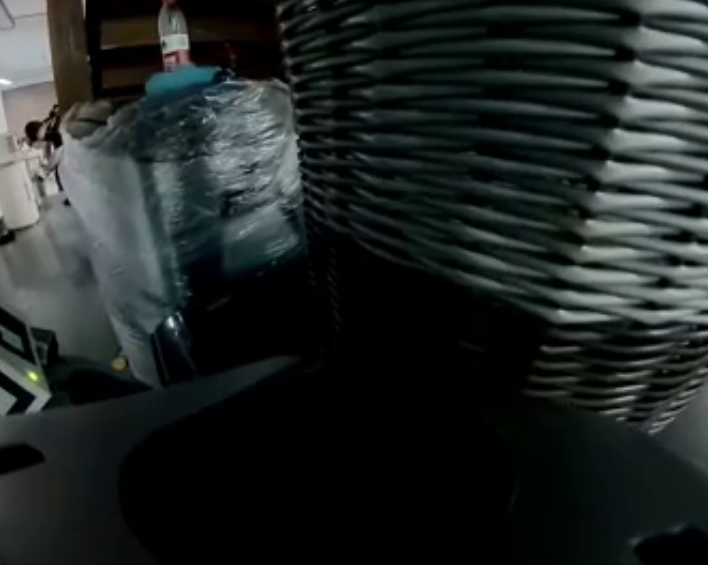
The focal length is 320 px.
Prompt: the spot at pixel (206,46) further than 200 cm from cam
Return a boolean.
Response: False

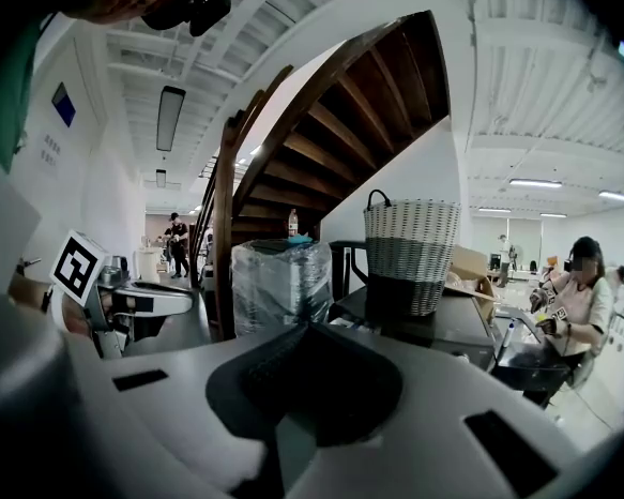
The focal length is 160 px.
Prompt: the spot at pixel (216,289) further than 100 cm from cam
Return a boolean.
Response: True

